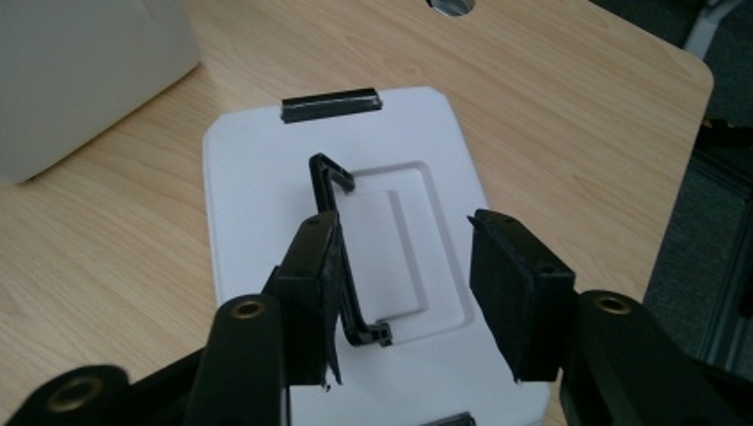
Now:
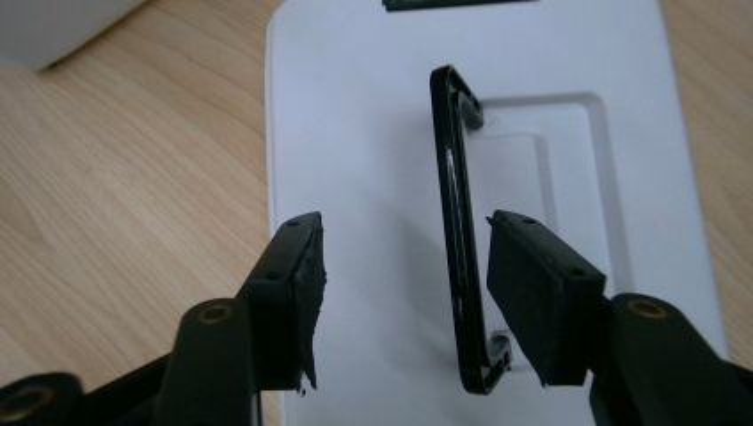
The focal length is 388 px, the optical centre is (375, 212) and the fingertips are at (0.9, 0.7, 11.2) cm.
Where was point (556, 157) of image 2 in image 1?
[409, 203]
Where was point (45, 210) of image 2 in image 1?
[22, 288]
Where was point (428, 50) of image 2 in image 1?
[312, 145]
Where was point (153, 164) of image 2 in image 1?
[117, 241]
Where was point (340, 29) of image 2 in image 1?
[255, 136]
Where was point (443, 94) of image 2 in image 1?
[319, 170]
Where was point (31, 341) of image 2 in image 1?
[8, 399]
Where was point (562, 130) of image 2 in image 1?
[406, 186]
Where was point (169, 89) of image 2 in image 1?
[128, 186]
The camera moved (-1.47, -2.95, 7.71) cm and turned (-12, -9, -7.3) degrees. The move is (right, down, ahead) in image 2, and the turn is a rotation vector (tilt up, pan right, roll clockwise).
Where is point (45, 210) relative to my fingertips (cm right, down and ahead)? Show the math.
In image 1: (22, 288)
Lens distortion: small
With the camera's turn undone = (22, 288) rotated by (12, 9, 7.3) degrees = (121, 166)
Parallax in x = 121 - 45 = 76 px
Pixels from centre = 121 - 375 = -254 px
Depth = (focal length * move right - pixels from centre * move ahead) / parallax = (388 * (-1.47) - (-254) * 7.71) / 76 = (-570.36 - (-1958.34)) / 76 = 1387.98 / 76 = 18.3 cm
Right of the camera ~ -15.8 cm
Down from the camera ~ -0.1 cm
From the fingertips = (right, down, depth) - fingertips = (-15.8, -0.1, 18.3) - (0.9, 0.7, 11.2) = (-16.7, -0.8, 7.1) cm
Would the fingertips close on that exact spot? no
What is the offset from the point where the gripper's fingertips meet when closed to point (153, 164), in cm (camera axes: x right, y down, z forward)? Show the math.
In image 1: (117, 241)
Lens distortion: small
With the camera's turn undone = (117, 241) rotated by (12, 9, 7.3) degrees = (198, 133)
Parallax in x = 198 - 153 = 45 px
Pixels from centre = 198 - 375 = -177 px
Depth = (focal length * move right - pixels from centre * move ahead) / parallax = (388 * (-1.47) - (-177) * 7.71) / 45 = (-570.36 - (-1364.67)) / 45 = 794.31 / 45 = 17.7 cm
Right of the camera = (x - centre x) * depth / focal length = (153 - 375) * 17.7 / 388 = -10.1 cm
Down from the camera = (y - centre y) * depth / focal length = (164 - 212) * 17.7 / 388 = -2.2 cm
From the fingertips = (right, down, depth) - fingertips = (-10.1, -2.2, 17.7) - (0.9, 0.7, 11.2) = (-11.0, -2.9, 6.5) cm
Would the fingertips close on that exact spot? no
